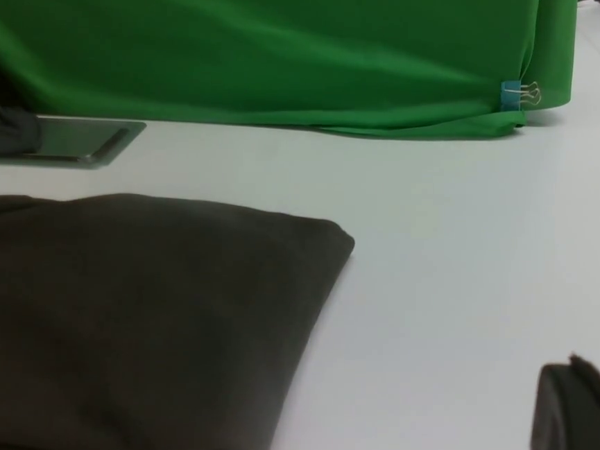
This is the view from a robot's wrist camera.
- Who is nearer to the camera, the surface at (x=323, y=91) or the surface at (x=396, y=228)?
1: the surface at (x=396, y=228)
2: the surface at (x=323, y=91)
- 1
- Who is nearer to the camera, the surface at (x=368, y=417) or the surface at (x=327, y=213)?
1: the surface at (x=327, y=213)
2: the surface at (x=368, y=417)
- 2
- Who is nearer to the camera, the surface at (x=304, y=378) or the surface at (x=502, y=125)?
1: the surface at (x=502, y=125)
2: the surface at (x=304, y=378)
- 2
